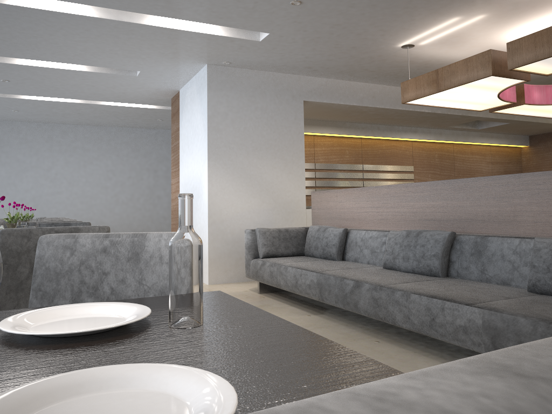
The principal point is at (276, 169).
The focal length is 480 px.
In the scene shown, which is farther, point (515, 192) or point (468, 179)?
point (468, 179)

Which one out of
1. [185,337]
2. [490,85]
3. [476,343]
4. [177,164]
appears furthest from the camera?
[177,164]

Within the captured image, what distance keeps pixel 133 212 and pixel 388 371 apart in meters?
9.36

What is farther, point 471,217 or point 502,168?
point 502,168

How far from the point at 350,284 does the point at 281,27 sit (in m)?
2.47

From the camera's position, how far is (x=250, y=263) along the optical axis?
4750 mm

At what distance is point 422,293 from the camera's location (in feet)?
8.52

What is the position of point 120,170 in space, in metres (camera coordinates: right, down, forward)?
(-3.05, 0.01, 9.34)

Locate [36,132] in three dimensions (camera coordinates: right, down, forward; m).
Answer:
(-4.40, -0.68, 8.76)

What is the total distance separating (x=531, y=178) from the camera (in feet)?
9.47

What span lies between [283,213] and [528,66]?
3.05 m

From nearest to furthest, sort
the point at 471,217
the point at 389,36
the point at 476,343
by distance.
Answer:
the point at 476,343 < the point at 471,217 < the point at 389,36

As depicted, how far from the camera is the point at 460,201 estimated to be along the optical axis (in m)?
3.38

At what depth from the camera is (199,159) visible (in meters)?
5.69

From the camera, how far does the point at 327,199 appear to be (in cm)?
500

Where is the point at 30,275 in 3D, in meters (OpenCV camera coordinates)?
(-0.87, 0.38, 1.70)

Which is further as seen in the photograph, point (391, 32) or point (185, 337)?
point (391, 32)

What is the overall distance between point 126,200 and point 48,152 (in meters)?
1.66

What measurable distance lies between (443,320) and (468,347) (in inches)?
6.7

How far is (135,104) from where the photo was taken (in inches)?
301

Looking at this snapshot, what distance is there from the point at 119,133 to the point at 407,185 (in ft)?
22.8

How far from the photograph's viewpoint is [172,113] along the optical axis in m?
7.05

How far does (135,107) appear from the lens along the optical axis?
25.2 feet
